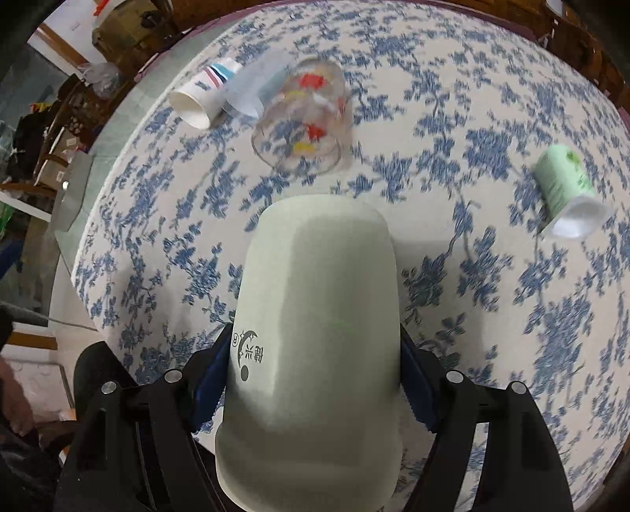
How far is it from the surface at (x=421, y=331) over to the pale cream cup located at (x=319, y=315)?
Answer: about 9.7cm
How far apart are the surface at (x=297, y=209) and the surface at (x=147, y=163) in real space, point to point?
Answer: about 32.0cm
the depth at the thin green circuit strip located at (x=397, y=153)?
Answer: no thin green circuit strip visible
